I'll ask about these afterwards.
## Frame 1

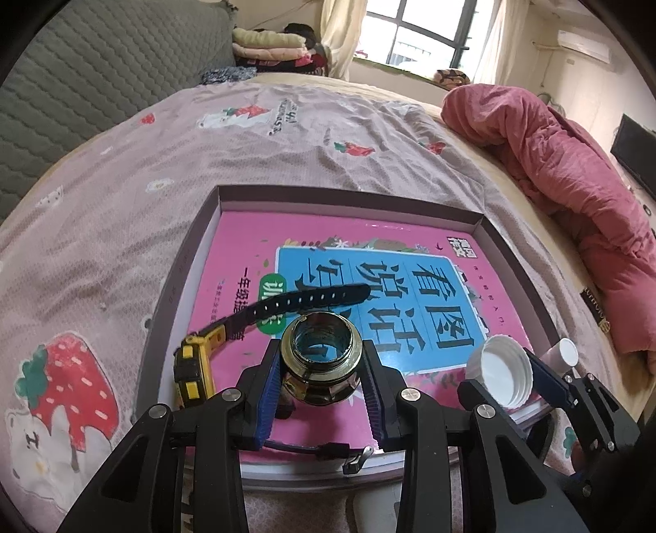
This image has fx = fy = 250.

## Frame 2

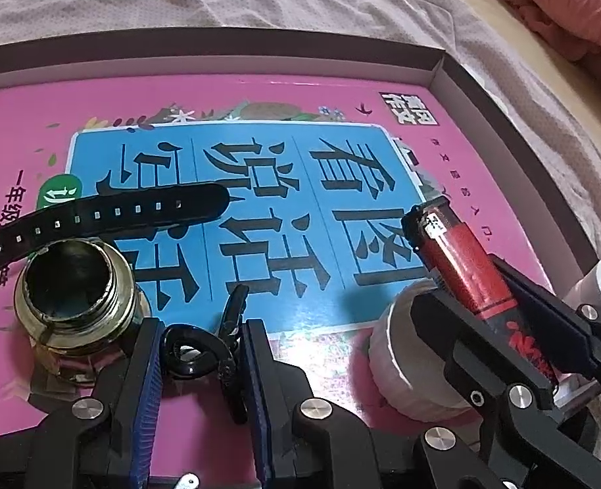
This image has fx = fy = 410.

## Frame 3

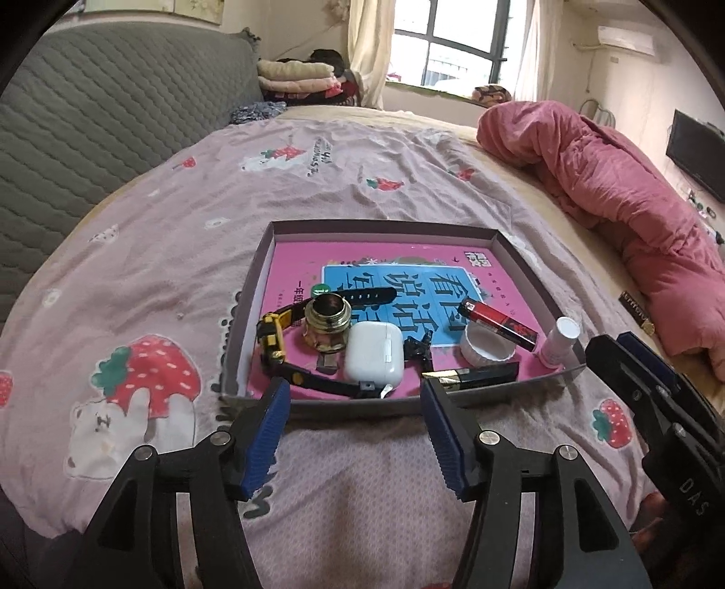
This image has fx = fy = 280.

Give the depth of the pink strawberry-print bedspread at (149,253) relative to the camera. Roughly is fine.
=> Around 29 centimetres
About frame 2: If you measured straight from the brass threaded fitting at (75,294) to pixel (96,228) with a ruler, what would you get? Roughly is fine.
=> Around 4 centimetres
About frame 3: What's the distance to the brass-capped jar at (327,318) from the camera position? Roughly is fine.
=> Around 21 centimetres
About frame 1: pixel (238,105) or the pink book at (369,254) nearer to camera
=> The pink book at (369,254)
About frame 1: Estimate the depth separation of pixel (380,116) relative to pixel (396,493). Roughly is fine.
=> Around 49 centimetres
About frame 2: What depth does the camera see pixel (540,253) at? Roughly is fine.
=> Around 19 centimetres
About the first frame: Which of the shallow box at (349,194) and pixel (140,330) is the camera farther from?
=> The shallow box at (349,194)
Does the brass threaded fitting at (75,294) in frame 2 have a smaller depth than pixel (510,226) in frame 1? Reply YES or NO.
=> YES
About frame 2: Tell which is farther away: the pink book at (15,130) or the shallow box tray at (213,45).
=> The shallow box tray
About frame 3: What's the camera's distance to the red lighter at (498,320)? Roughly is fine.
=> Around 22 centimetres
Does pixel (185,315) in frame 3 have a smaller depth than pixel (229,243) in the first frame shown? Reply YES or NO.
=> NO
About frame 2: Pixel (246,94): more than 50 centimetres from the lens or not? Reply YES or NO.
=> NO
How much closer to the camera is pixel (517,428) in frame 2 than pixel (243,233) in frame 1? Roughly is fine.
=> 13 centimetres
